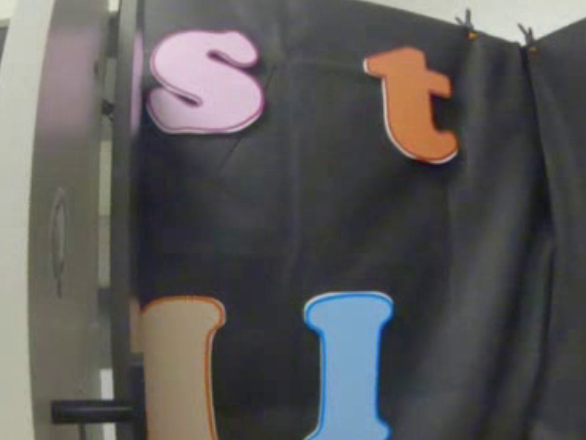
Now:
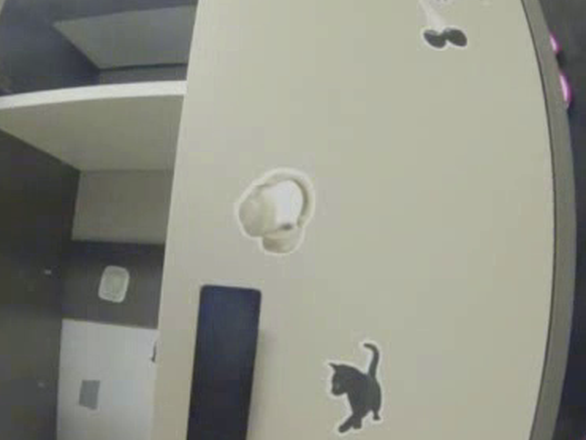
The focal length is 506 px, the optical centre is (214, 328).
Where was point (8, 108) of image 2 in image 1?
out of view
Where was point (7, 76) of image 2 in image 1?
out of view
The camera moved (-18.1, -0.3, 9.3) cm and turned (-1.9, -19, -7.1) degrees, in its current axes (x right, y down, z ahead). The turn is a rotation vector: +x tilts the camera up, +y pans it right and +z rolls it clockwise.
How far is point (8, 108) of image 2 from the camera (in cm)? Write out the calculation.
Match in image 1: out of view, so can't triangulate
Depth by eye ≈ 40.7 cm
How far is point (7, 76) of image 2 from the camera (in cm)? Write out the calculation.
Match in image 1: out of view, so can't triangulate
Depth by eye ≈ 43.4 cm
